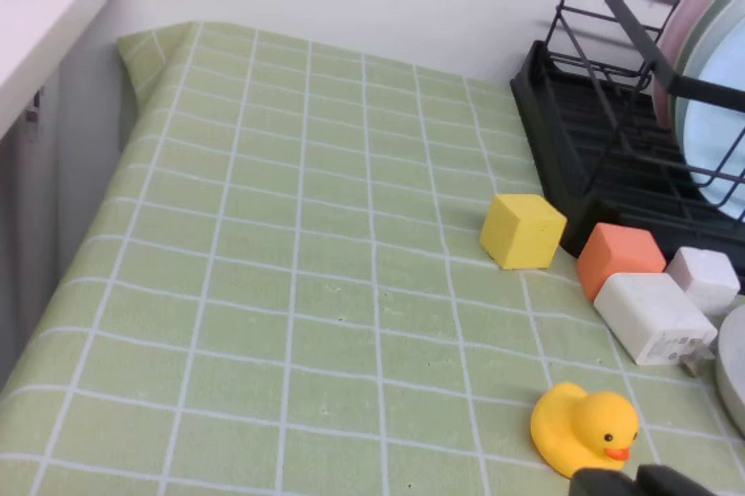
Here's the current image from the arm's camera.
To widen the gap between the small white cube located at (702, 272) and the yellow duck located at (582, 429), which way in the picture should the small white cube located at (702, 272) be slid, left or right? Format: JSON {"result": "right"}
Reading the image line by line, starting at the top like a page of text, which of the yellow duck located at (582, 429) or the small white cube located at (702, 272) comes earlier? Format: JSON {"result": "the small white cube"}
